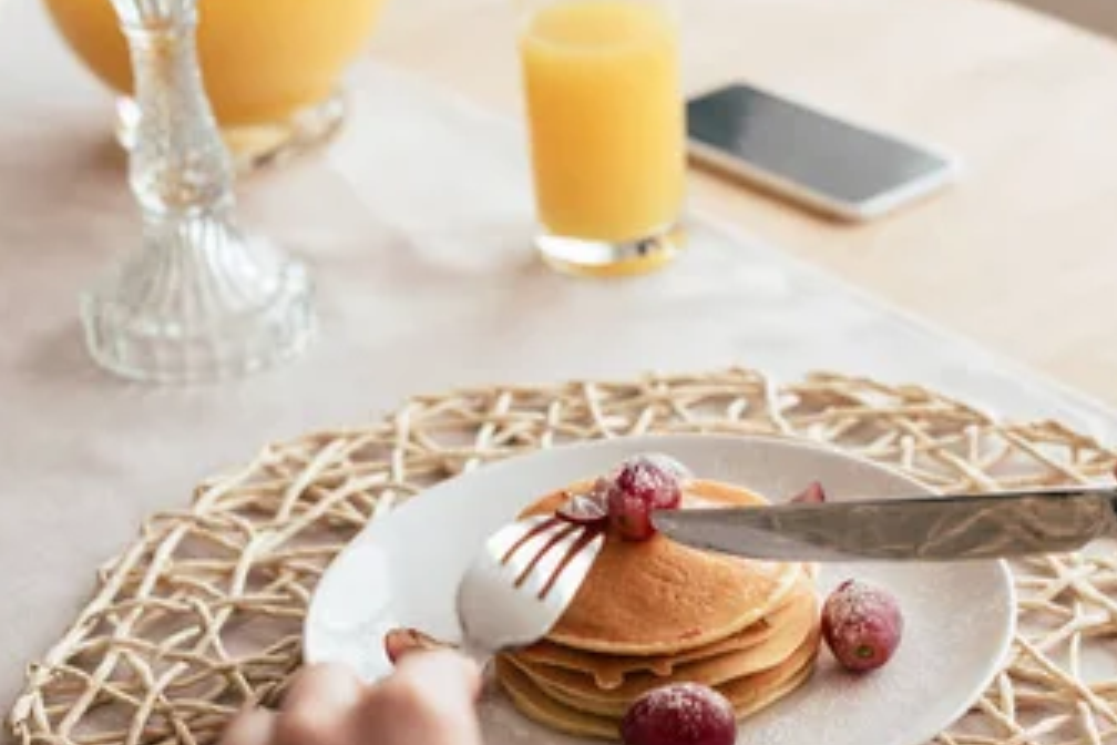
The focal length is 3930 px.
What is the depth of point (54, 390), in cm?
136.9
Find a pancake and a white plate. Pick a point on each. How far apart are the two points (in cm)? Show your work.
Pancake: pixel (610, 726), depth ≈ 110.8 cm
White plate: pixel (772, 736), depth ≈ 111.1 cm
Gap across the image ≈ 4.6 cm
Depth gap = 111.1 - 110.8 = 0.3 cm
Distance = √(gap across the image² + depth gap²) = √(4.6² + 0.3²) = 4.6 cm
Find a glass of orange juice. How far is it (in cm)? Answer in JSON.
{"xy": [600, 58], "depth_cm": 144.0}
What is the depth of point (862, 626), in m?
1.128
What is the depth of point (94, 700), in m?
1.161
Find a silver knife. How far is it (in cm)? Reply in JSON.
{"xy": [1008, 520], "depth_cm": 113.2}
